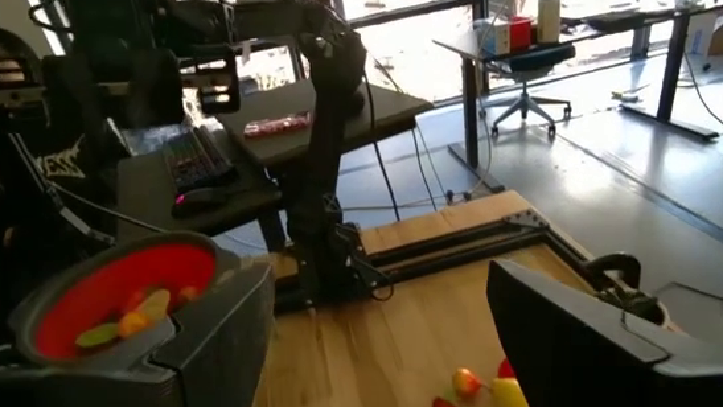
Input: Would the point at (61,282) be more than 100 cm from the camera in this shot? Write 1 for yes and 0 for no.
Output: 0
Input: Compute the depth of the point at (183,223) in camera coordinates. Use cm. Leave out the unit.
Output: 88.8
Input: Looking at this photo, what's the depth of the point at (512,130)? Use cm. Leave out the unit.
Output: 329.6
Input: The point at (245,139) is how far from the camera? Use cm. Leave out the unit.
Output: 104.6
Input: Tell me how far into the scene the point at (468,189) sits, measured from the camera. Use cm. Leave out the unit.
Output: 260.1
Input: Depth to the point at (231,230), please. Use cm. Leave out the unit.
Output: 92.3
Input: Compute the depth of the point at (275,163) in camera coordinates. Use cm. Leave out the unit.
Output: 92.7
